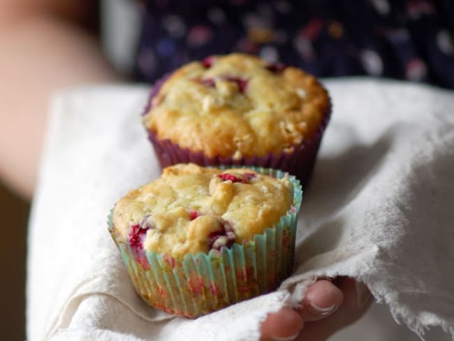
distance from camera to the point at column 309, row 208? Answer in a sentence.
Looking through the camera, the point at column 309, row 208 is about 15.4 in away.
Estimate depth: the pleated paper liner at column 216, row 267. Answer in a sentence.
The pleated paper liner at column 216, row 267 appears at a camera distance of 13.1 in.
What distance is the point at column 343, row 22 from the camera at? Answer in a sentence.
From the lens, the point at column 343, row 22 is about 21.5 in away.
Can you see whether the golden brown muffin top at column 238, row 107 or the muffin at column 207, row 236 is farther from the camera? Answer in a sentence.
From the camera's viewpoint, the farther of the golden brown muffin top at column 238, row 107 and the muffin at column 207, row 236 is the golden brown muffin top.
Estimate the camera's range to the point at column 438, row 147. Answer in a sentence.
Seen from the camera, the point at column 438, row 147 lies at a depth of 16.0 in.
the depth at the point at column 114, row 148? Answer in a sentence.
Relative to the camera, the point at column 114, row 148 sits at a depth of 17.8 in.
